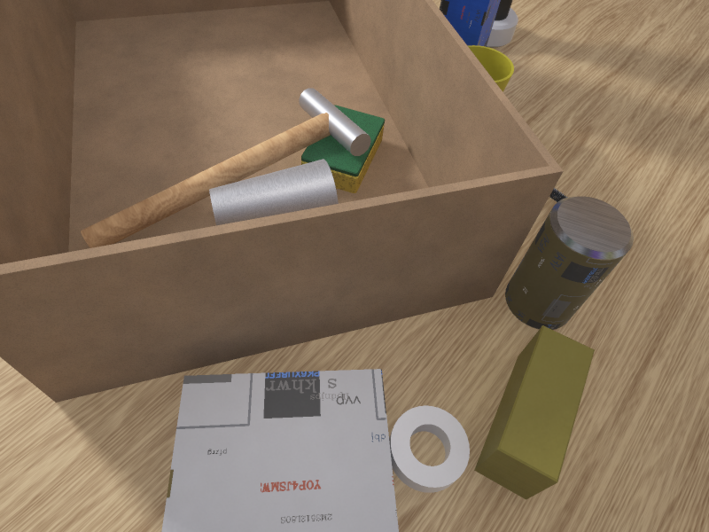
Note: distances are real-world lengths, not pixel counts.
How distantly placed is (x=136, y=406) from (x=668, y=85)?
824 millimetres

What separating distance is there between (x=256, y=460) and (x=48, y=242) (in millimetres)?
270

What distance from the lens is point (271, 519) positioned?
0.335m

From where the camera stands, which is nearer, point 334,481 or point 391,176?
point 334,481

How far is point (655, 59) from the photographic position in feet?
2.523

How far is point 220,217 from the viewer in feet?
1.463

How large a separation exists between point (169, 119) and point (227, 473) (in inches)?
17.33

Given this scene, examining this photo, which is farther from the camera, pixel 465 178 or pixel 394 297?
pixel 465 178

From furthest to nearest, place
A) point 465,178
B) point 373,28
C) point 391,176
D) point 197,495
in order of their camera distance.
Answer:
1. point 373,28
2. point 391,176
3. point 465,178
4. point 197,495

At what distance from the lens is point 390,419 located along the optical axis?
40.7 centimetres

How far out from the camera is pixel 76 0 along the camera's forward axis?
69.5 cm

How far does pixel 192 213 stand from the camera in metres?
0.519

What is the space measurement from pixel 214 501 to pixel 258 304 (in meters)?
0.140

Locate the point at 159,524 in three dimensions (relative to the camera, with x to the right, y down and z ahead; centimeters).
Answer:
(-14.0, 18.7, 35.2)

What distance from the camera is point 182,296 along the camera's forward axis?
333 mm

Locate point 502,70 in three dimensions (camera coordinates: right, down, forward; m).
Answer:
(0.178, -0.236, 0.588)

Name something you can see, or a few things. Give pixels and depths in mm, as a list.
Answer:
- block (536, 414): 353 mm
- can (567, 261): 384 mm
- hammer (234, 169): 504 mm

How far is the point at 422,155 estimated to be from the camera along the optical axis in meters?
0.564
